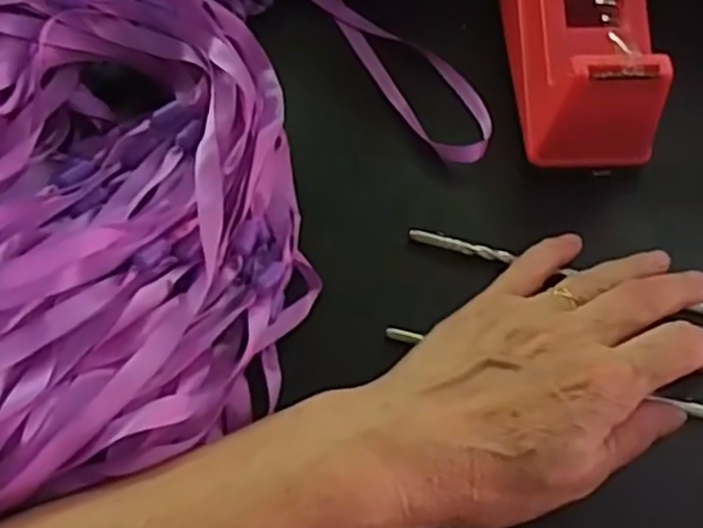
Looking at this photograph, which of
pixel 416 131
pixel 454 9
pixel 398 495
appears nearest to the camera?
pixel 398 495

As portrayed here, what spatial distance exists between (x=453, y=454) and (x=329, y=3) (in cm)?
27.3

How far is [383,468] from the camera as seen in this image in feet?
0.869

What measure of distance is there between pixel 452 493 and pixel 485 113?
0.201 m

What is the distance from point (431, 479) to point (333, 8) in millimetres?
276

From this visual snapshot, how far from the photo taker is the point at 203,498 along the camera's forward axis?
26.0cm

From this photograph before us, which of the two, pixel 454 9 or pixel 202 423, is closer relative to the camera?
pixel 202 423

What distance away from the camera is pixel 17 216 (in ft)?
1.011

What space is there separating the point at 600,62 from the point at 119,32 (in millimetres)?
216

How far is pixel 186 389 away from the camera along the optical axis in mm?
298

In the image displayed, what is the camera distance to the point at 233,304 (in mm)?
320

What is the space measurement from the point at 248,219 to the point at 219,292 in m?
0.035

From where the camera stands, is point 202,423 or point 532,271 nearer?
point 202,423

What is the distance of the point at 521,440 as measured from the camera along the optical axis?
276 mm

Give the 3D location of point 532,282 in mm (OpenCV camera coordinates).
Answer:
(78, 8, 332)

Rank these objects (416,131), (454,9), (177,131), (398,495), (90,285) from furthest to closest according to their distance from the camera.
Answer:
(454,9) → (416,131) → (177,131) → (90,285) → (398,495)

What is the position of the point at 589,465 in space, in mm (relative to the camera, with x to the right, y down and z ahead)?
(88, 74, 286)

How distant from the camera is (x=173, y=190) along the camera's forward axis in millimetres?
322

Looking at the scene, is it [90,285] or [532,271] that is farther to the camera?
[532,271]

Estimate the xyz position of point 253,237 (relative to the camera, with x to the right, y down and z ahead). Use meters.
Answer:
(-0.042, -0.012, 0.333)

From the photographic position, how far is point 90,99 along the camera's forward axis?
1.202 feet

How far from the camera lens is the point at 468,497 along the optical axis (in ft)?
0.899

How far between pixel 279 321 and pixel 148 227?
0.217 ft
